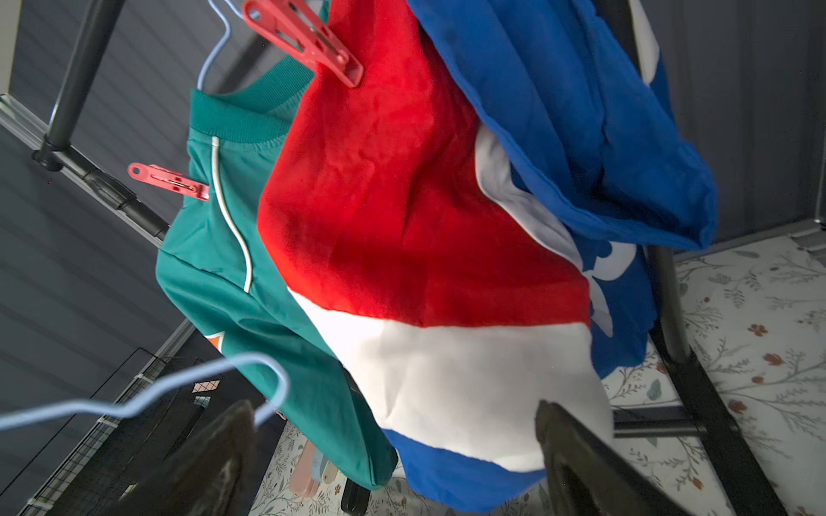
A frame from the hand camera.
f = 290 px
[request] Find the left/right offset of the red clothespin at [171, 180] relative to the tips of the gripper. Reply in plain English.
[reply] Close to 18.7 cm to the left.
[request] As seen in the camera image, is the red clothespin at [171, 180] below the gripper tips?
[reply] No.
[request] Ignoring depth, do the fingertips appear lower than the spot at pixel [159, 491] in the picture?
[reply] No.
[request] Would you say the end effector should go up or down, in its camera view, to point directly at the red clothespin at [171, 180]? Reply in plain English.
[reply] Up, in the image.
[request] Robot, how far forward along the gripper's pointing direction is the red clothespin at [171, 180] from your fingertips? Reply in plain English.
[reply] Still 17.0 cm.
